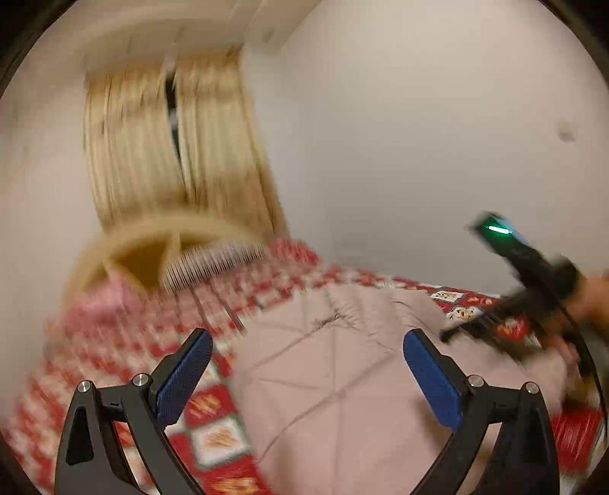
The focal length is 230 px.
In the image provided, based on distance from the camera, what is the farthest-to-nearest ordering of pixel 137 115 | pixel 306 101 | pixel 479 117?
pixel 306 101, pixel 137 115, pixel 479 117

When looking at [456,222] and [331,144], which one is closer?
[456,222]

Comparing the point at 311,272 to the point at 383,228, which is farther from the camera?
the point at 383,228

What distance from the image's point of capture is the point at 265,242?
162.7 centimetres

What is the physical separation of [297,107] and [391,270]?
1.508 meters

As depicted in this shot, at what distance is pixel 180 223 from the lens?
4.238 ft

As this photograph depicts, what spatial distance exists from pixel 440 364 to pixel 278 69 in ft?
7.535

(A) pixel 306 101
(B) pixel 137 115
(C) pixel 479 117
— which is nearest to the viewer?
(C) pixel 479 117

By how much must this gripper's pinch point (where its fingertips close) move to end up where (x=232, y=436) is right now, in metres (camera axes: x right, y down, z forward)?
(-0.099, 0.197, 0.112)

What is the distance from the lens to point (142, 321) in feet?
2.315

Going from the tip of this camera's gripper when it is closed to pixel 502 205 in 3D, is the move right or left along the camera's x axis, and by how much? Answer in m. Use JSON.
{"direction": "right", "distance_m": 0.948}

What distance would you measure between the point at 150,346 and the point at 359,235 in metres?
1.527

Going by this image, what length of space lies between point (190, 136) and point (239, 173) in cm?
44.4

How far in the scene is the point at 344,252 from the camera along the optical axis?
6.370ft

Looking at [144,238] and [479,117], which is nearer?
[479,117]

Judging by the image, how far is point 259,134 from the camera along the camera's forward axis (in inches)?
60.22

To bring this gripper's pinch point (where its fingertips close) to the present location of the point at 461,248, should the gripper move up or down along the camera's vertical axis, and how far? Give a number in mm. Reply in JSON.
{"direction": "up", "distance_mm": 116}

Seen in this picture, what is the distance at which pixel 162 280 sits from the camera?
38.90 inches

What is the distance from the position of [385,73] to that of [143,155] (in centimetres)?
153.5

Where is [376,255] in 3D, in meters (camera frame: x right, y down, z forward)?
(0.508, -0.056, 1.681)

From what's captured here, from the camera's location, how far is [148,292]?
3.548ft

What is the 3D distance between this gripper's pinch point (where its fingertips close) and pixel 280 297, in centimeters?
59.6

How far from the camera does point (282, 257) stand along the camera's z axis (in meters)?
1.186

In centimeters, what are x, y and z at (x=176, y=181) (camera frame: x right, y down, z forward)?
(-81.7, -50.9, 126.0)

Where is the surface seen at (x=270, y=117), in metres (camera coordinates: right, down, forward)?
(-0.286, -1.140, 1.581)

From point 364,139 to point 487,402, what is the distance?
5.164 feet

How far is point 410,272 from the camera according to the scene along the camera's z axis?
1.483 meters
